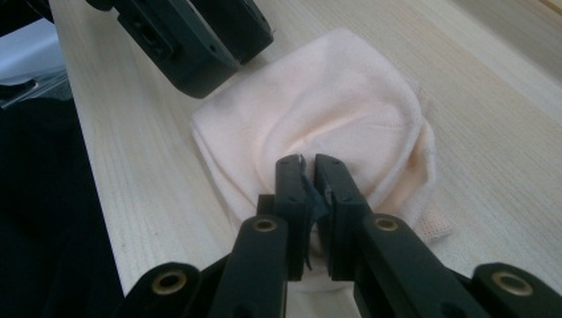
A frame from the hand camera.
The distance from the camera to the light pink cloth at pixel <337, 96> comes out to eleven centimetres.
